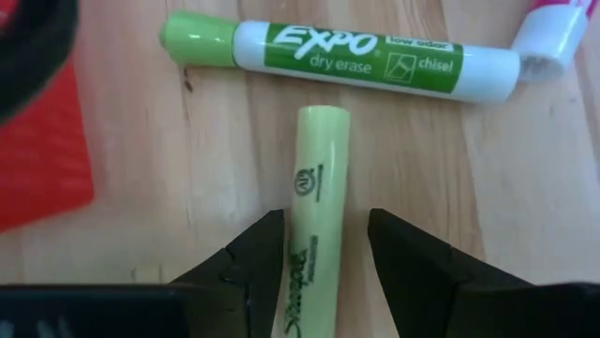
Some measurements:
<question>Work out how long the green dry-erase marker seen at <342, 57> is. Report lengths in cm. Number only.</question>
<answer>12.2</answer>
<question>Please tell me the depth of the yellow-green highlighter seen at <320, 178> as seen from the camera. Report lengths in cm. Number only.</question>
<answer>9.6</answer>
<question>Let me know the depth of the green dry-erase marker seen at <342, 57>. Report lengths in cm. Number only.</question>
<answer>9.9</answer>
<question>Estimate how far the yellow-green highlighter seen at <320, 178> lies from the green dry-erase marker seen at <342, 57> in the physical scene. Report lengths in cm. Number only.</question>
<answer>4.0</answer>
